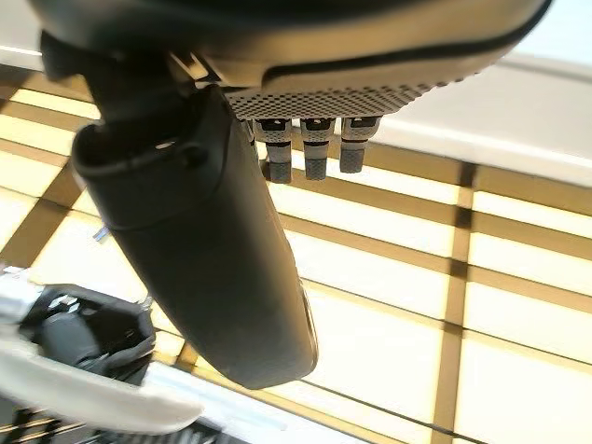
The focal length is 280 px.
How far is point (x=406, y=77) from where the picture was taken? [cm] 6.7cm
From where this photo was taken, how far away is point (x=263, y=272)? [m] 0.070m
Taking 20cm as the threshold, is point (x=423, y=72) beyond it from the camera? no
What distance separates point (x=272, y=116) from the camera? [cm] 9.6cm
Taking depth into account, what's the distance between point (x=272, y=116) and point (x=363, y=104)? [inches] 1.2in
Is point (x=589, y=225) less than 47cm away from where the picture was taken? no
